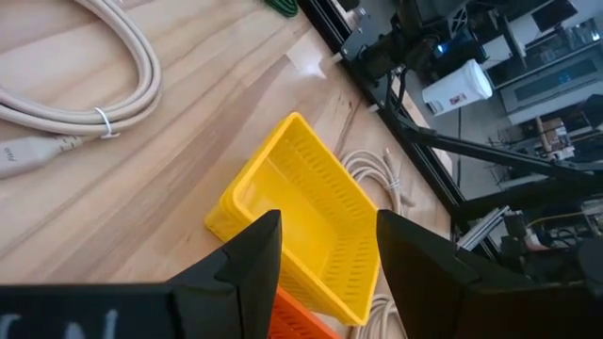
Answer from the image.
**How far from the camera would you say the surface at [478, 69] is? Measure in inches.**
124.6

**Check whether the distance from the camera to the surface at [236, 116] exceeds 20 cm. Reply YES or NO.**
YES.

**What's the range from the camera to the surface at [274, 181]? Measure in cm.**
30.6

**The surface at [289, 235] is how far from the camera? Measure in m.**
0.298

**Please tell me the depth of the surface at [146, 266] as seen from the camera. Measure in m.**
0.210

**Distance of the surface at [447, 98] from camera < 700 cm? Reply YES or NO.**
YES.

